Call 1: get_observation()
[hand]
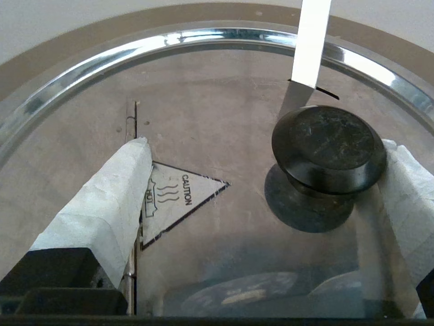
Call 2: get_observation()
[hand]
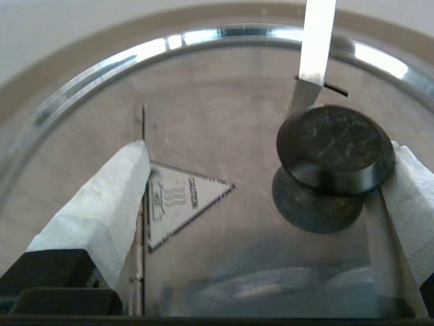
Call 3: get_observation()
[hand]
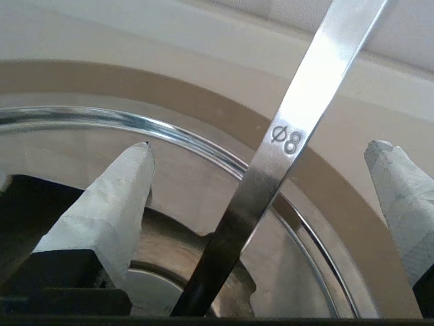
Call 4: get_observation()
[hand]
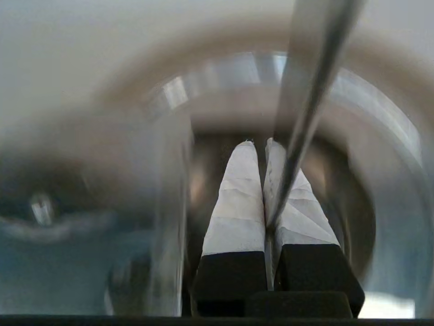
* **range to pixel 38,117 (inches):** 11
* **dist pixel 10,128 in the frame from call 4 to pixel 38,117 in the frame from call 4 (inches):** 1
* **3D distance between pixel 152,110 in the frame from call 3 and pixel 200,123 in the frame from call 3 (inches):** 1
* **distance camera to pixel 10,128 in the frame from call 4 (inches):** 10
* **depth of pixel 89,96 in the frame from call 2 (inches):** 7
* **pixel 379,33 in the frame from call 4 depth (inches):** 10
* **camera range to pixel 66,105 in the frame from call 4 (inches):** 11
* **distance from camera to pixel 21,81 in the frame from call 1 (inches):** 6
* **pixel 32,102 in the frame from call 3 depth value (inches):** 7
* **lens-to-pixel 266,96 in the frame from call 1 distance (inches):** 7
